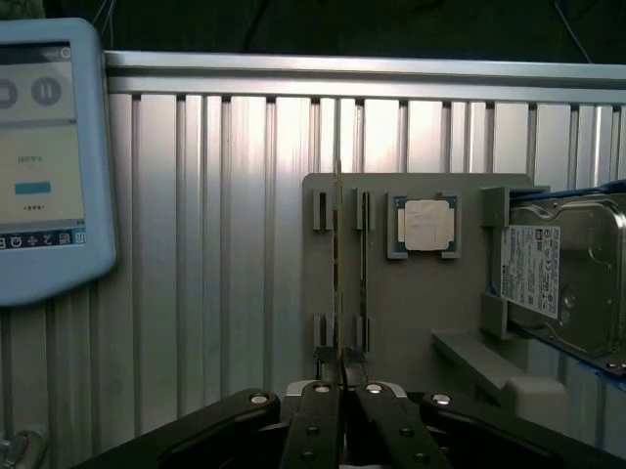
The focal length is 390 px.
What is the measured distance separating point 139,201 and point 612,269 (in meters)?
0.350

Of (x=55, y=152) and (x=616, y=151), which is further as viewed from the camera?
(x=616, y=151)

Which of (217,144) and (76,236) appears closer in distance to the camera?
(76,236)

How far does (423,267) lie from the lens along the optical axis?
0.344m

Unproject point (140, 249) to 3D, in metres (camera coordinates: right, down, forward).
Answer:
(-0.154, 0.009, 0.345)

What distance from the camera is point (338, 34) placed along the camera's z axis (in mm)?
1169

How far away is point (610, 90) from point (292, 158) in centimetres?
30.1

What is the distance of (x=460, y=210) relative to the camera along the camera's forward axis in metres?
0.333

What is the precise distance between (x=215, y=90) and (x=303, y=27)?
0.971 m

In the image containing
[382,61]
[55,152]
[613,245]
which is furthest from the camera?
[382,61]

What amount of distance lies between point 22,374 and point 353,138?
14.56 inches

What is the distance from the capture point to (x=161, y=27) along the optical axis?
116.2 centimetres

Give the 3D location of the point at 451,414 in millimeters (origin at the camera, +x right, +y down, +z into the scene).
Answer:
(34, 43, 93)

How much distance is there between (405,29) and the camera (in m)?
1.177

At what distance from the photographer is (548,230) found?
0.259 metres

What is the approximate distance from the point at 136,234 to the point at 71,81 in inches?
5.29

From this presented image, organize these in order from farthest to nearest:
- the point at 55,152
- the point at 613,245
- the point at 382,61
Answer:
the point at 382,61 > the point at 55,152 > the point at 613,245

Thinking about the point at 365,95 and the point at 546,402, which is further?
the point at 365,95

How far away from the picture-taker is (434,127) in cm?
34.9

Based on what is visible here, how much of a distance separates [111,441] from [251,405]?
13.40 inches

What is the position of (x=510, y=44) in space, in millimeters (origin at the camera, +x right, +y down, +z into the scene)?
(621, -611, 1193)

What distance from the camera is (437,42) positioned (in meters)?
1.181

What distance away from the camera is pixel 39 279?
0.306m
